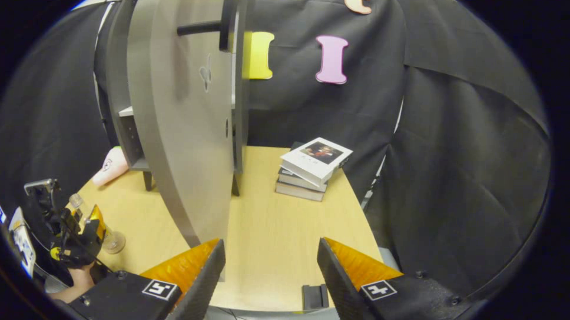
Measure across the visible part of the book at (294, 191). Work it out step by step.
Real size: about 15.7 cm
Opposite edges: (275, 186), (322, 198)
Size in pixels = sqrt((322 - 275)^2 + (198 - 186)^2) = 49 px
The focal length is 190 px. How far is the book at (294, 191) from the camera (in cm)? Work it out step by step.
Depth = focal length * real size / size in pixels = 190 * 15.7 / 49 = 60.9 cm
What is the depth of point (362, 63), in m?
0.666
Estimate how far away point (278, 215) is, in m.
0.525
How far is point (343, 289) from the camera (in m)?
0.083
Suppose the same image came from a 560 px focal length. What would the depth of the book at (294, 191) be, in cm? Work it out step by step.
Depth = focal length * real size / size in pixels = 560 * 15.7 / 49 = 179.4 cm
